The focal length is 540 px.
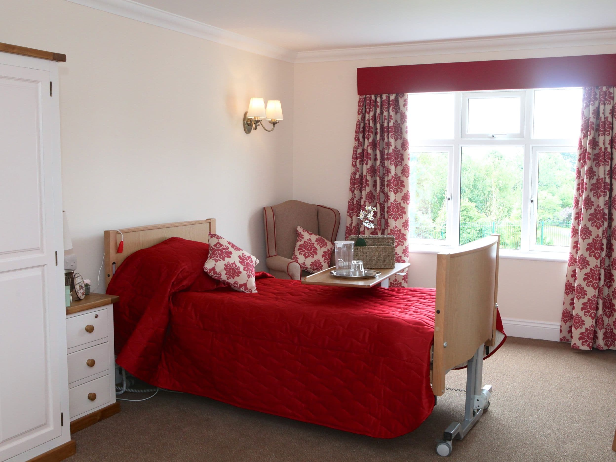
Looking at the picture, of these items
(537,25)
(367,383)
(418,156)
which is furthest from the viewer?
(418,156)

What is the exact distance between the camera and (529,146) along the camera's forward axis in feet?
14.7

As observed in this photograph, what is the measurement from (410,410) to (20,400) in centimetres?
171

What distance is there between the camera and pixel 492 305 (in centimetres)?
299

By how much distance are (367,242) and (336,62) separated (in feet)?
7.18

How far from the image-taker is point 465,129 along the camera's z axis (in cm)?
470

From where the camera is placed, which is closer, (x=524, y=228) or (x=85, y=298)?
(x=85, y=298)

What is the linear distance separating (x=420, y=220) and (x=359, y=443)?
2659 mm

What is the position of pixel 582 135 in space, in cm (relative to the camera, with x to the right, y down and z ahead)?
(213, -74, 414)

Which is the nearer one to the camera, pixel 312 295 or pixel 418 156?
pixel 312 295

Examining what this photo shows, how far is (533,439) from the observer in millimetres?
2723

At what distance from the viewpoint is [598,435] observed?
2.75 meters

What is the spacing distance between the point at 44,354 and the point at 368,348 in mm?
1475

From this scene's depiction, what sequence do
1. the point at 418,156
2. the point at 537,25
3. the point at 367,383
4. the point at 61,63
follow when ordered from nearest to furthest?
the point at 367,383 < the point at 61,63 < the point at 537,25 < the point at 418,156

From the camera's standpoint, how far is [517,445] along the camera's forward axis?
2.67 metres

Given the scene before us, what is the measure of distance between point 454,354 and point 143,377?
5.73 feet

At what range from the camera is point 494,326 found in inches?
120

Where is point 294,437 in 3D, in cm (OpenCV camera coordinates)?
(-7, 105, 273)

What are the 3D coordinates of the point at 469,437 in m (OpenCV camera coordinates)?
(0.83, 1.06, 2.74)

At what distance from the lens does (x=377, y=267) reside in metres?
3.34

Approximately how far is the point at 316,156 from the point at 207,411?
9.10ft

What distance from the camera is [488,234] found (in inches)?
187

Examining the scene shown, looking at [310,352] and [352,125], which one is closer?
[310,352]
